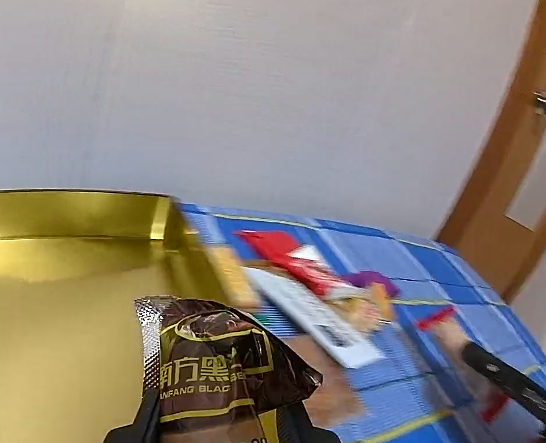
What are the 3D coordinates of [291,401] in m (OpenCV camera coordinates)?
(0.007, 0.053, 0.096)

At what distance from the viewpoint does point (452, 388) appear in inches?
12.74

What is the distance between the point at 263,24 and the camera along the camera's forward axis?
412 millimetres

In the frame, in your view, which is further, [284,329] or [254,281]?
[254,281]

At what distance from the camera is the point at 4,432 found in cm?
13.3

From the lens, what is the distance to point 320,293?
323mm

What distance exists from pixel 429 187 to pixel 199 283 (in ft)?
2.01

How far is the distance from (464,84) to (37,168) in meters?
0.75

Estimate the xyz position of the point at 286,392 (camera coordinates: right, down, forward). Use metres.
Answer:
(0.005, 0.050, 0.097)

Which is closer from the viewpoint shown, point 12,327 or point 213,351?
point 213,351

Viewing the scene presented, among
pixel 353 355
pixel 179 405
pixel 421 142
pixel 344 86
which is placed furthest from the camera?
pixel 421 142

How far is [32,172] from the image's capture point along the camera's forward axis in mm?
370

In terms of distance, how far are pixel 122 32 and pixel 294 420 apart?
41.6 cm

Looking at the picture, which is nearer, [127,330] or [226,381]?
[226,381]

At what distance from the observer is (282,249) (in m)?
0.41

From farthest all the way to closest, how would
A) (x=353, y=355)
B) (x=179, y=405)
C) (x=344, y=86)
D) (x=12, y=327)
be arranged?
(x=344, y=86) > (x=353, y=355) > (x=12, y=327) > (x=179, y=405)

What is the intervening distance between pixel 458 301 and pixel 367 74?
0.39 meters

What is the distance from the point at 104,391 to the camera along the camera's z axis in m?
0.19

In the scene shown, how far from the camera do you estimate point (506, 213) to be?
0.98 meters

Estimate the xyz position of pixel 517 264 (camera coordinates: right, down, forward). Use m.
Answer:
(1.093, 0.115, 1.306)

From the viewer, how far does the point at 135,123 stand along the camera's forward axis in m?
0.41

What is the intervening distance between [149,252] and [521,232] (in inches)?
53.29

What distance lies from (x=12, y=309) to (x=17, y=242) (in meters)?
0.09
